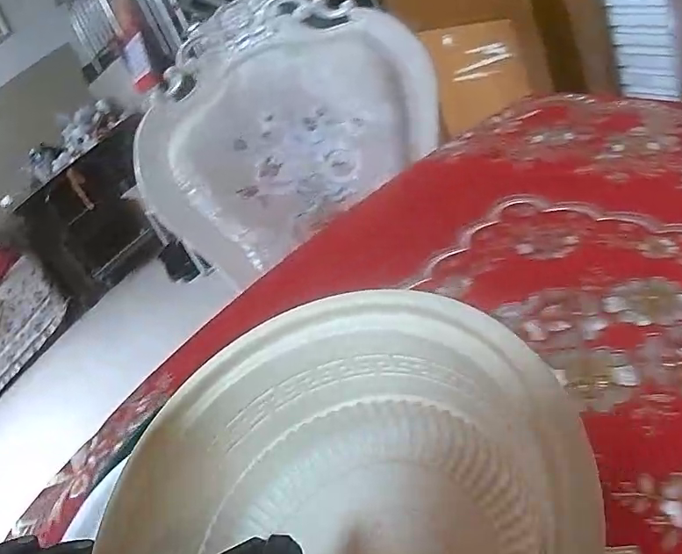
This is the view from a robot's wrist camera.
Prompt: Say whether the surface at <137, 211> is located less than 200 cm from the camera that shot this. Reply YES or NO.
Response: NO

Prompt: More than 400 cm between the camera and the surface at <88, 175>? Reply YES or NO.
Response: NO

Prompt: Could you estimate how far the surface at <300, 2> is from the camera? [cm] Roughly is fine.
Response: 79 cm

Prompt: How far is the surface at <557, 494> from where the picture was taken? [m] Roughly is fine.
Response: 0.09 m

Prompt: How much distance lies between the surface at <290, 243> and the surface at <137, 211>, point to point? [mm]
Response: 2633 mm

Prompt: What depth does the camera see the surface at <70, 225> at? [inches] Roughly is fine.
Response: 116 in

